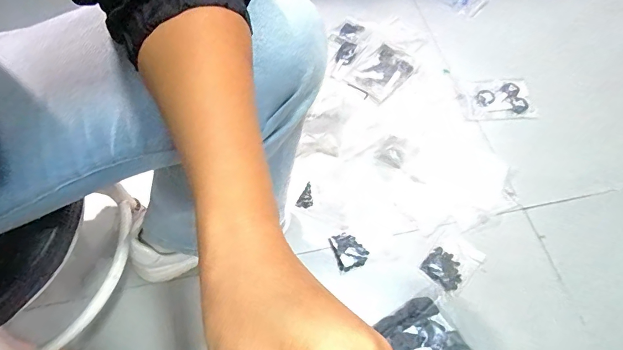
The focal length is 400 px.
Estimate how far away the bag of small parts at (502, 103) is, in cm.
77.2
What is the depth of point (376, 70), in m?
0.788
